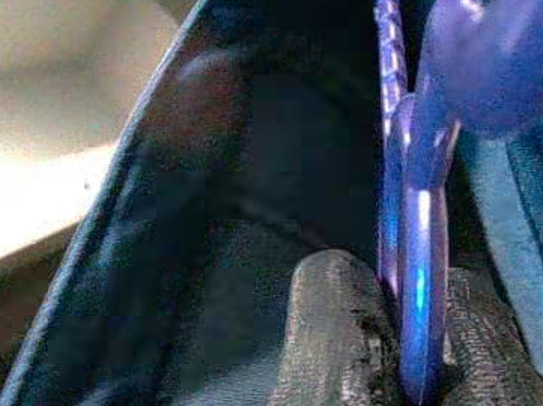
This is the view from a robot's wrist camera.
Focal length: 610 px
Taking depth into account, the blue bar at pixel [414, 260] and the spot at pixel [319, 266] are 1.8 centimeters apart.
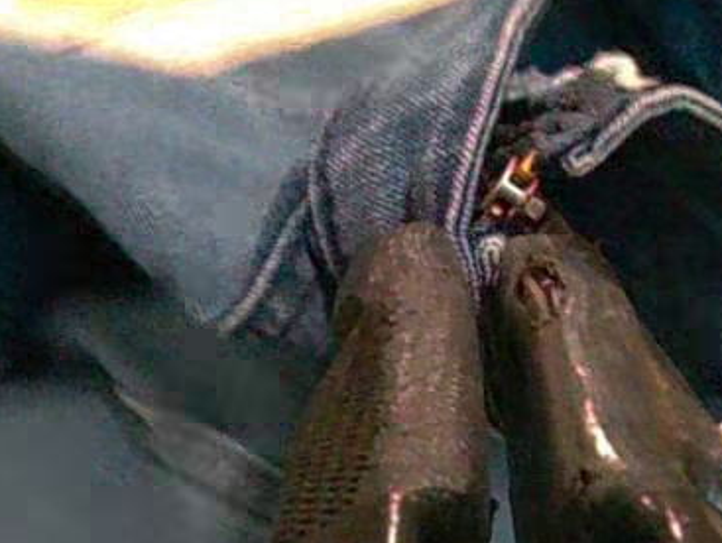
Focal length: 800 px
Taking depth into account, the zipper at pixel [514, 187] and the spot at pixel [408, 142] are 1.5 centimeters apart.
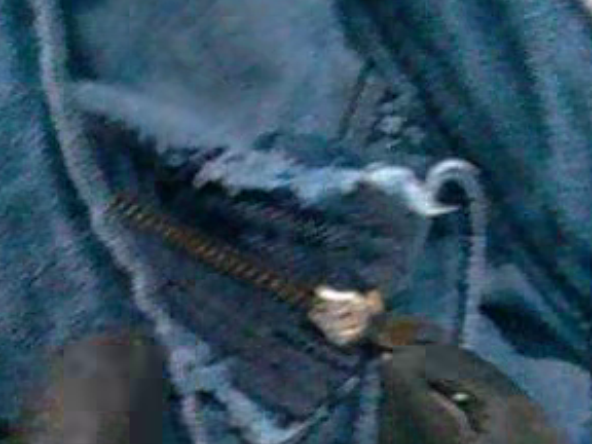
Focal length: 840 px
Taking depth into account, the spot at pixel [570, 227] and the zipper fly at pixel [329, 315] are 4.5 centimeters apart.
